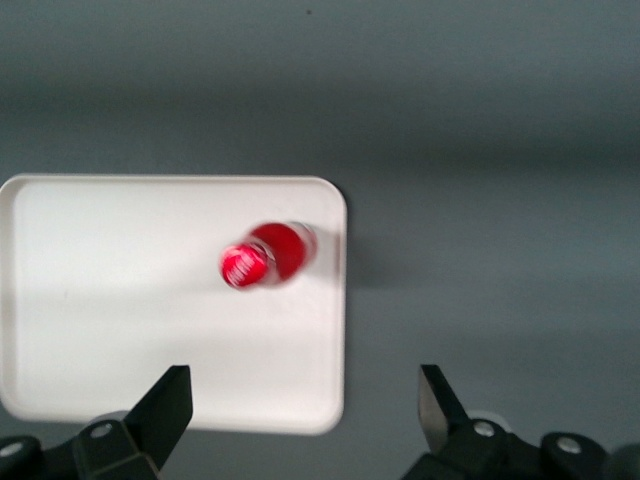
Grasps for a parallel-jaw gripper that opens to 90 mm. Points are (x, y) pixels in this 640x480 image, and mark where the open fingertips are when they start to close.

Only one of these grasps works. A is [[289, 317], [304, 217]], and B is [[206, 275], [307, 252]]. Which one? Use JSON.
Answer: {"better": "B", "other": "misses"}

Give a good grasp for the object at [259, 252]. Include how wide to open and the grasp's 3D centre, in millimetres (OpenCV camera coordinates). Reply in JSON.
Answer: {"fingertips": [[255, 310], [272, 211]], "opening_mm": 72, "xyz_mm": [-43, 15, 273]}

